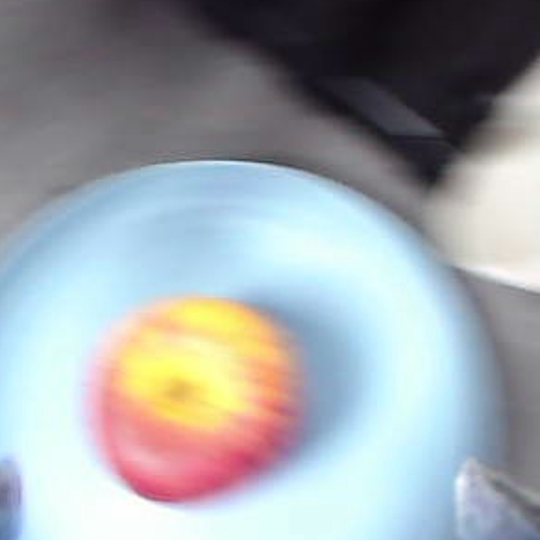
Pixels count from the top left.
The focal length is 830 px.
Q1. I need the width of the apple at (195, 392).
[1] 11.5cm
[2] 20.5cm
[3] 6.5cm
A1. [3]

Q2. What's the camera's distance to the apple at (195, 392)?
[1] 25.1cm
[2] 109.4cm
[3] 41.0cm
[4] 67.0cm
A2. [1]

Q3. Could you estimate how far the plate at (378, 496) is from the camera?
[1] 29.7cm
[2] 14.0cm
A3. [1]

